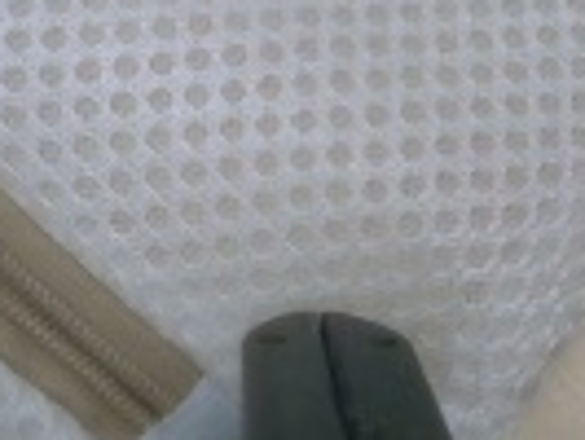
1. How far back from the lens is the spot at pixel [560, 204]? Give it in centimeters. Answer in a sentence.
It's 10.8 cm away.
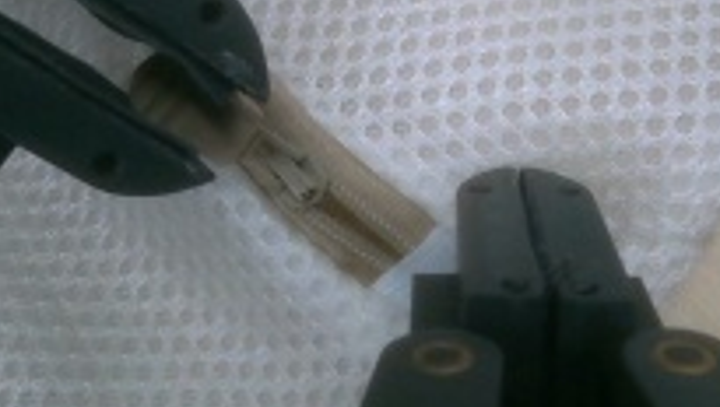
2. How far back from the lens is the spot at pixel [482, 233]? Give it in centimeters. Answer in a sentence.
It's 8.3 cm away.
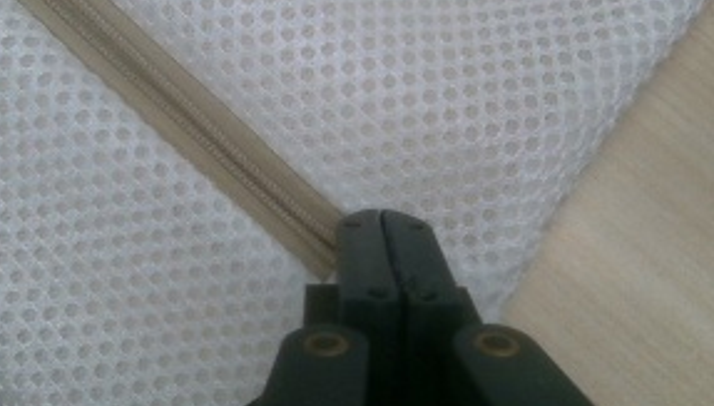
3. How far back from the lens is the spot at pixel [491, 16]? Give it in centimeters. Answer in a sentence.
It's 10.9 cm away.
